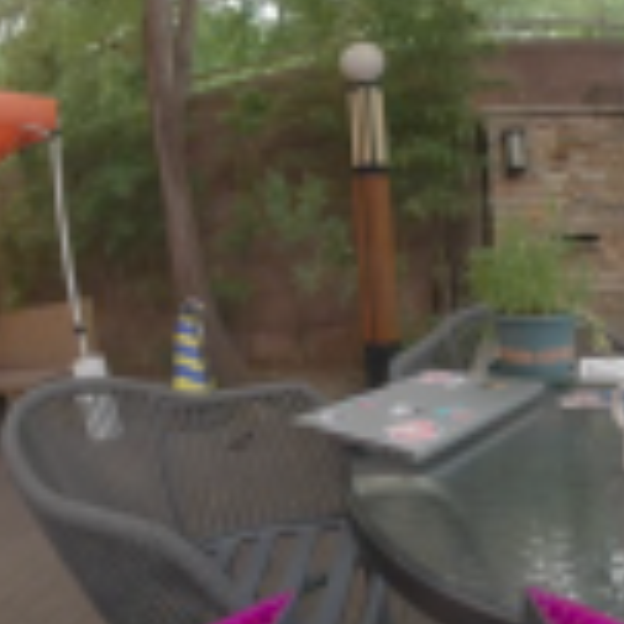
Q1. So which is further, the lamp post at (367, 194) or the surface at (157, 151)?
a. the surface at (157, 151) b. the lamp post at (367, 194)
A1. a

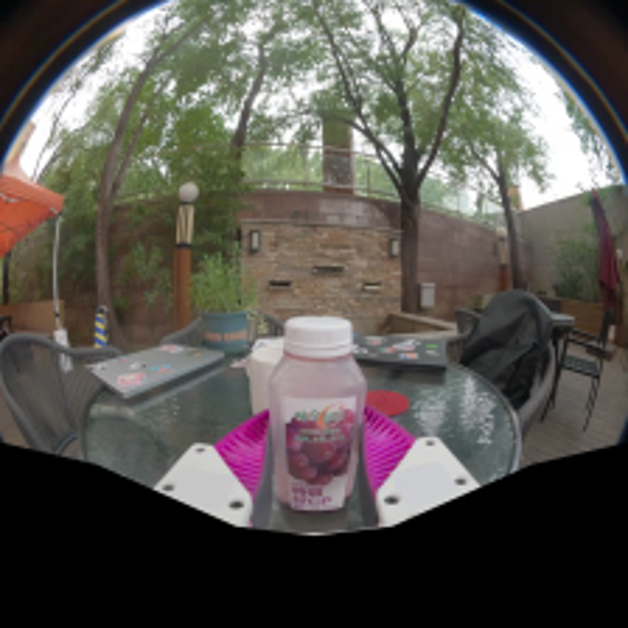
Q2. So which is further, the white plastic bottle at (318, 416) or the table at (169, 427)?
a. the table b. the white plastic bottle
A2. a

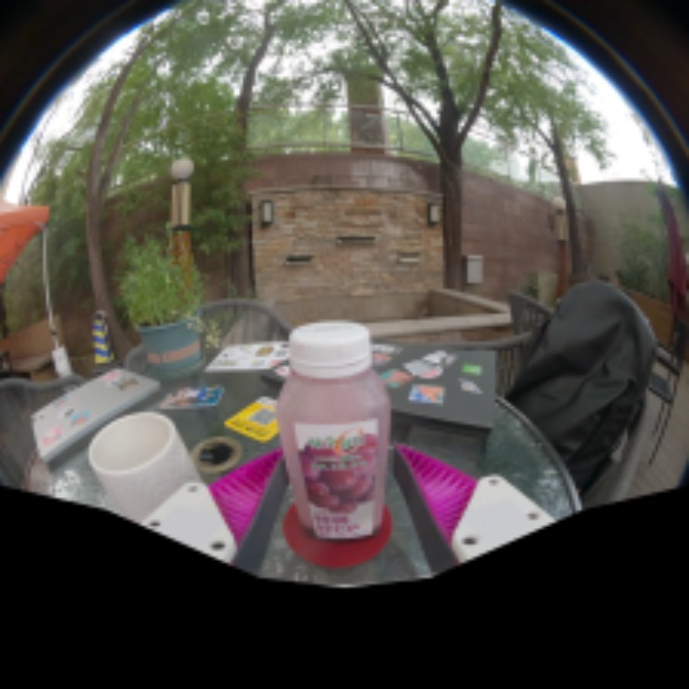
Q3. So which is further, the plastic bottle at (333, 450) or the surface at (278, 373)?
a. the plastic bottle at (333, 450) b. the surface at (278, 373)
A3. b

